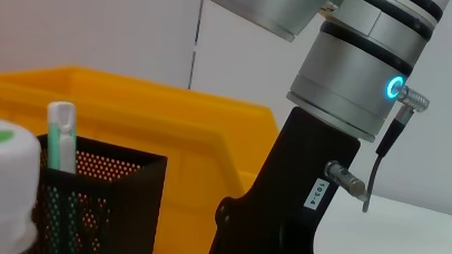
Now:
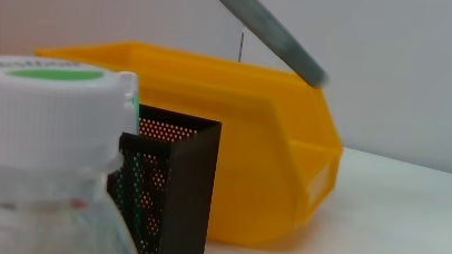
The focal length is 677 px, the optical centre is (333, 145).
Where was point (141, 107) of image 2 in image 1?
[79, 140]
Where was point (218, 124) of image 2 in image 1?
[164, 158]
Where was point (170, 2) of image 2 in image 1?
[117, 25]
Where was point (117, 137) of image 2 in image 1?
[29, 208]
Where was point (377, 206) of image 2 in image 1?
[331, 239]
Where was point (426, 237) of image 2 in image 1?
out of view
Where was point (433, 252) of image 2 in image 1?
out of view
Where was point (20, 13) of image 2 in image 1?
out of view
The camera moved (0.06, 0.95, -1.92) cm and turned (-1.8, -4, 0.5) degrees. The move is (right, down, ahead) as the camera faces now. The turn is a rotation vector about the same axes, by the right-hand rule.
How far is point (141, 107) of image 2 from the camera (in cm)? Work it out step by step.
Match in image 1: (79, 140)
Lens distortion: small
With the camera's turn undone = (79, 140) rotated by (1.8, 4, -0.5) degrees = (131, 121)
Parallax in y = 121 - 107 = 14 px
Pixels from centre = 121 - 145 = -24 px
Depth = (focal length * move down - pixels from centre * move ahead) / parallax = (677 * 0.95 - (-24) * (-1.92)) / 14 = (643.15 - 46.08) / 14 = 597.07 / 14 = 42.6 cm
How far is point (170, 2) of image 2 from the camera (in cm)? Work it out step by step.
Match in image 1: (117, 25)
Lens distortion: small
With the camera's turn undone = (117, 25) rotated by (1.8, 4, -0.5) degrees = (166, 7)
Parallax in y = 7 - 2 = 5 px, too small to triangulate
Estimated depth: about 75.6 cm
